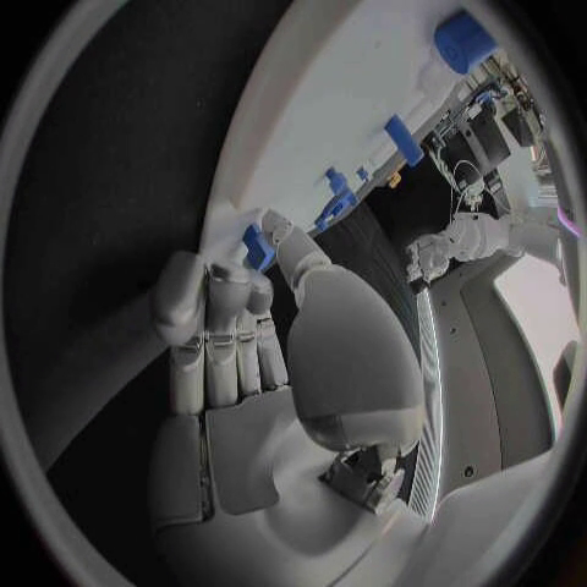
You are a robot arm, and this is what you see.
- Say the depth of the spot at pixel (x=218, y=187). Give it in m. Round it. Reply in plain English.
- I'd estimate 0.07 meters.
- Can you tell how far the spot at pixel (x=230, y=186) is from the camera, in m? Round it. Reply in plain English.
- Somewhere near 0.07 meters.
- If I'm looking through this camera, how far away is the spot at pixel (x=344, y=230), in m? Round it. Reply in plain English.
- I'd say 1.49 meters.
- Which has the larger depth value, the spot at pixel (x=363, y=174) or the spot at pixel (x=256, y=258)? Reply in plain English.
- That would be the spot at pixel (x=363, y=174).
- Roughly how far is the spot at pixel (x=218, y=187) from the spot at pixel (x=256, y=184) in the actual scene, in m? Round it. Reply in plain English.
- ~0.02 meters
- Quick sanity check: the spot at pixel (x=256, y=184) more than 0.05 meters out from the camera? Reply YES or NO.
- YES
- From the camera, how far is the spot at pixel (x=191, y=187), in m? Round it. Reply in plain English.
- 0.06 meters or so.
